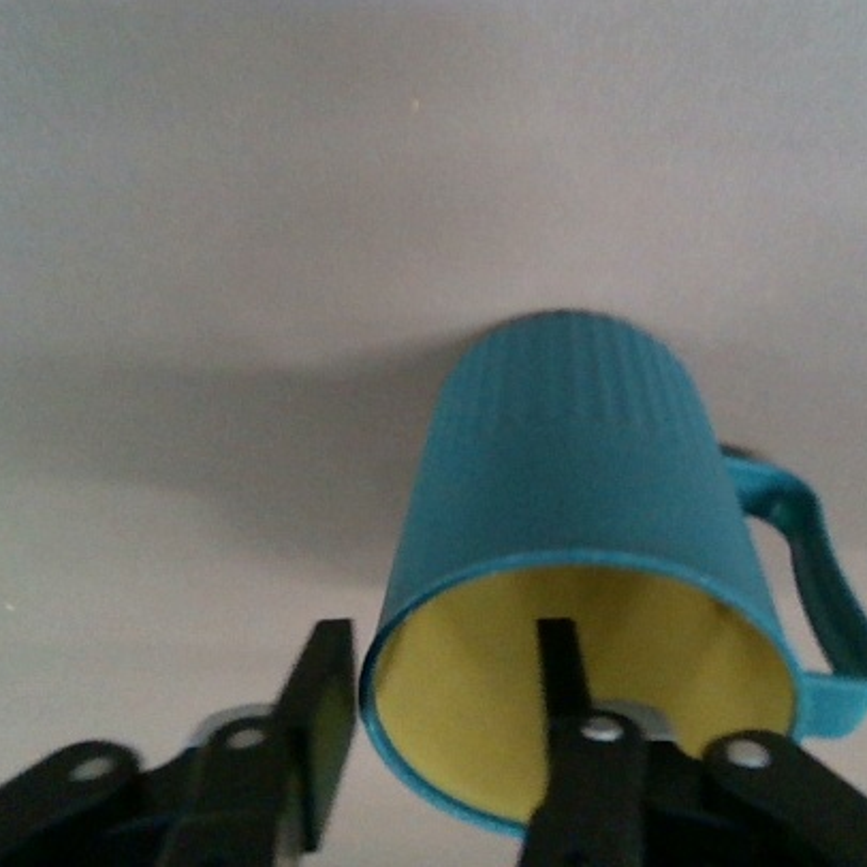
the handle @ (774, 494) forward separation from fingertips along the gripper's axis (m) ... 0.068
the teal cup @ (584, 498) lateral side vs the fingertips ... right
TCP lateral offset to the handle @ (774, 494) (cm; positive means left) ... -8.8
